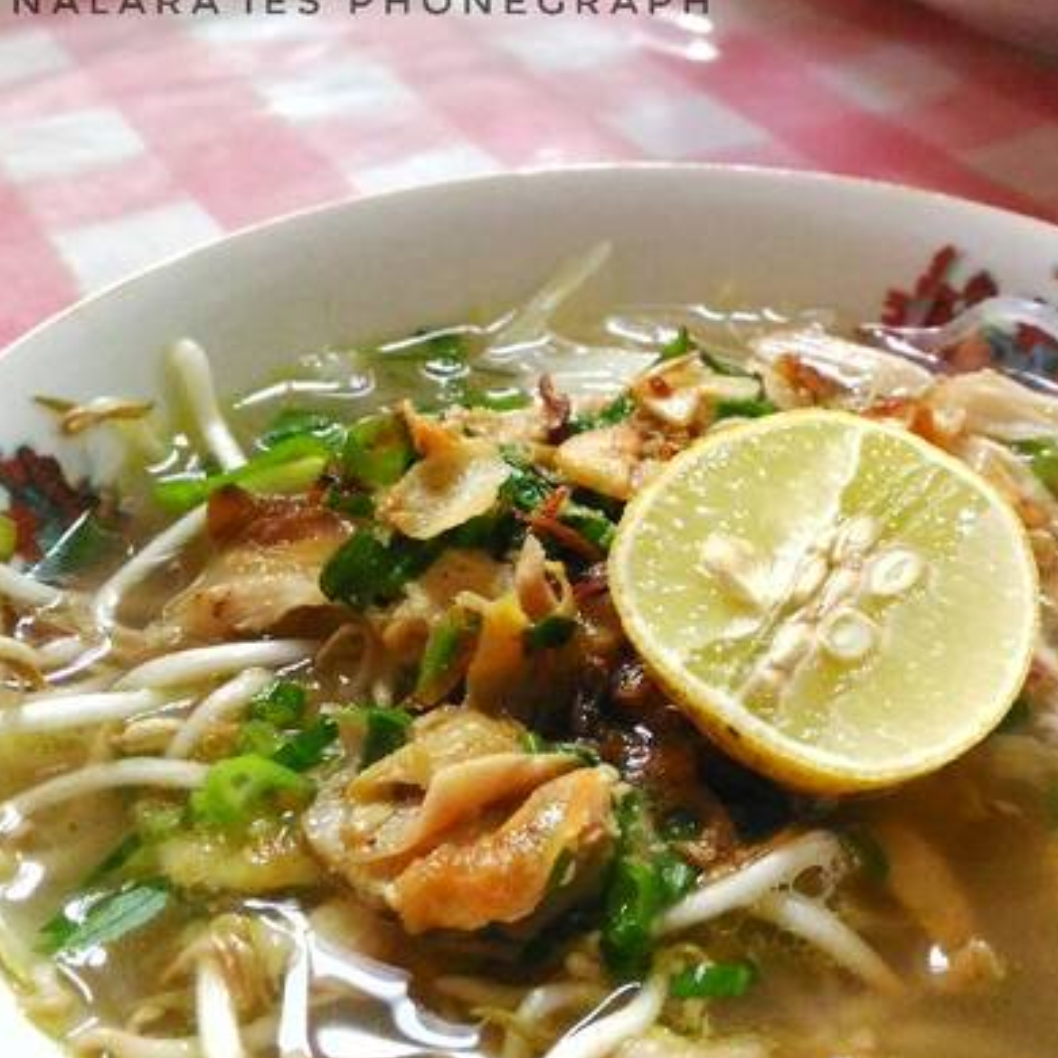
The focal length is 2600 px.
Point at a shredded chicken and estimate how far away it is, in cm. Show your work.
Pixel: (465, 826)
Edges: (307, 834), (609, 817)
Size in pixels = sqrt((609 - 307)^2 + (834 - 817)^2) = 302 px
Real size ≈ 2.8 cm
Distance from the camera = focal length * real size / size in pixels = 2600 * 2.8 / 302 = 24.1 cm
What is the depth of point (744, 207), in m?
0.33
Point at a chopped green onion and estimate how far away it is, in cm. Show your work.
Pixel: (638, 891)
Edges: (628, 977), (641, 798)
Size in pixels = sqrt((641 - 628)^2 + (977 - 798)^2) = 179 px
Real size ≈ 1.7 cm
Distance from the camera = focal length * real size / size in pixels = 2600 * 1.7 / 179 = 24.7 cm
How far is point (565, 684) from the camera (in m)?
0.26
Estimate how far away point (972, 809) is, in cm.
26.8
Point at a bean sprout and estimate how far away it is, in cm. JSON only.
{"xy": [90, 785], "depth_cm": 26.1}
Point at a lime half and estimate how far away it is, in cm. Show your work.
Pixel: (828, 600)
Edges: (622, 524), (1024, 671)
Size in pixels = sqrt((1024 - 622)^2 + (671 - 524)^2) = 428 px
Real size ≈ 4.3 cm
Distance from the camera = focal length * real size / size in pixels = 2600 * 4.3 / 428 = 26.1 cm
